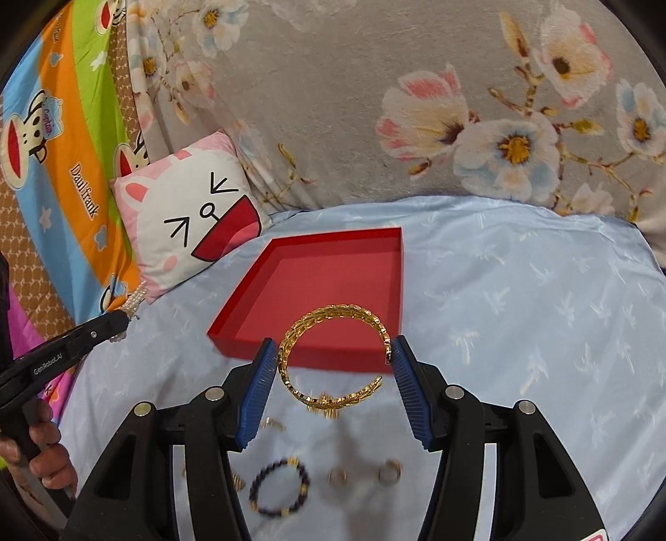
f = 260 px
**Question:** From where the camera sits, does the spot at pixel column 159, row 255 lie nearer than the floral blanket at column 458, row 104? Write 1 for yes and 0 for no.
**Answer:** 0

